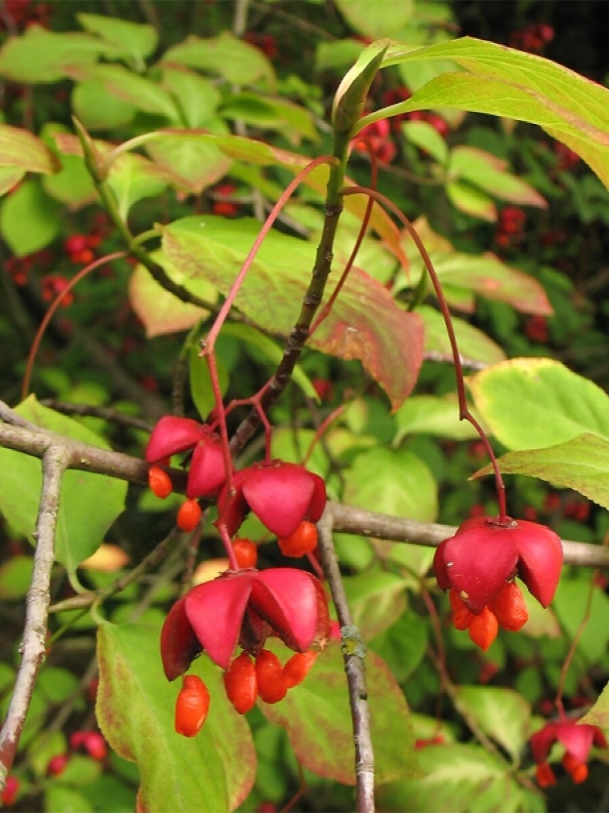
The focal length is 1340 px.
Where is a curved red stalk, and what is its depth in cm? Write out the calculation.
Pixel: (450, 332)
Endpoints: (374, 191), (508, 520)
Apparent size = √((508 - 374)² + (520 - 191)²) = 355 px
Physical size ≈ 4.9 cm
Depth = focal length · physical size / apparent size = 1340 · 4.9 / 355 = 18.5 cm
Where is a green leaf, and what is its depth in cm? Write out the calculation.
Pixel: (287, 287)
Endpoints: (170, 223), (418, 362)
Apparent size = √((418 - 170)² + (362 - 223)²) = 284 px
Physical size ≈ 4.6 cm
Depth = focal length · physical size / apparent size = 1340 · 4.6 / 284 = 21.7 cm
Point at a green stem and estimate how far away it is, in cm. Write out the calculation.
Pixel: (308, 297)
Endpoints: (233, 454), (348, 134)
Apparent size = √((348 - 233)² + (454 - 134)²) = 340 px
Physical size ≈ 4.7 cm
Depth = focal length · physical size / apparent size = 1340 · 4.7 / 340 = 18.5 cm
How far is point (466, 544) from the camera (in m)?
0.180
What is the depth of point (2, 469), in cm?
21.8
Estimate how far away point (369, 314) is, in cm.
21.6
